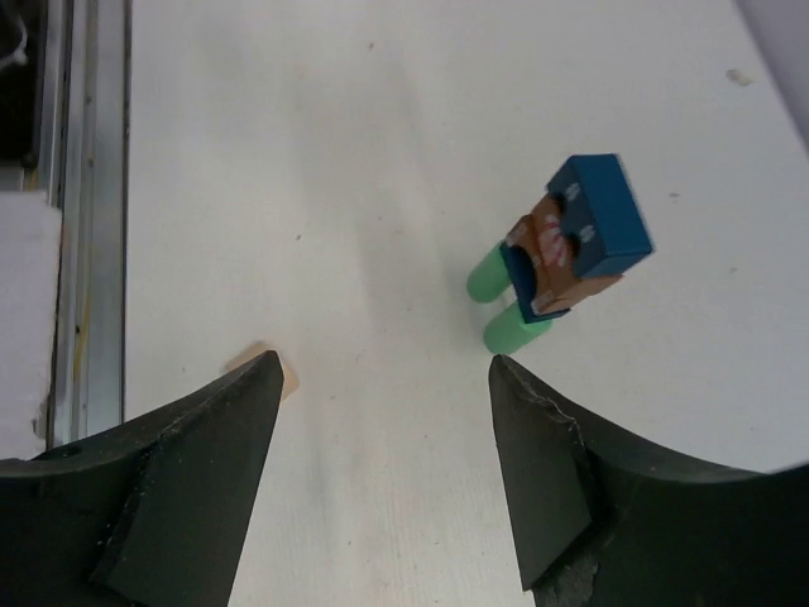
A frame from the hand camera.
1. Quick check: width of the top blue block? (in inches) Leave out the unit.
1.5
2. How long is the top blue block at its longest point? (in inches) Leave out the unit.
2.5
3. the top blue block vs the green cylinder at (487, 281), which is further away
green cylinder
